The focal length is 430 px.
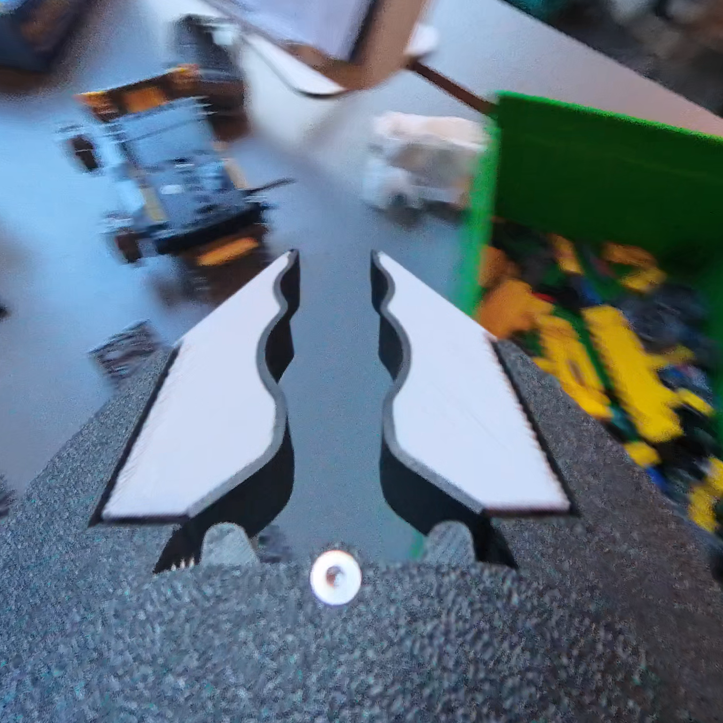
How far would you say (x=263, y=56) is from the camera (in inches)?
15.21

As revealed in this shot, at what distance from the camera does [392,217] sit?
0.34 metres

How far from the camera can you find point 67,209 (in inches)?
12.29

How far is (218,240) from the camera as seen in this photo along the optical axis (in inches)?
11.37

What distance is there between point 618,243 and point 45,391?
0.43 metres

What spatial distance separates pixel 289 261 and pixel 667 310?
1.006 feet

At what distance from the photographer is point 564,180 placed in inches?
12.06

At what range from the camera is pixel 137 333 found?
0.939 feet

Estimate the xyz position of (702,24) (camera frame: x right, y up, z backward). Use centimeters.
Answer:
(131.0, 131.1, -155.7)

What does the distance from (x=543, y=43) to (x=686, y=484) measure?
45.1 centimetres

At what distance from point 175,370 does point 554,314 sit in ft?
0.99

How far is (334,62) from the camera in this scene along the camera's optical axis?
301 millimetres

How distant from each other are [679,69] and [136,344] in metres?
2.03

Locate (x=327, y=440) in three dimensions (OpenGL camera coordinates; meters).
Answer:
(-0.023, -0.046, -0.283)

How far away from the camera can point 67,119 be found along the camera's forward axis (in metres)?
0.34

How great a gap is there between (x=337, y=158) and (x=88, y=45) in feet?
0.92

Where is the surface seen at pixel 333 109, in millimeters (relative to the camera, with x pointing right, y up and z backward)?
(-28, 242, -376)

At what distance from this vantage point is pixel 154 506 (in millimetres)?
65
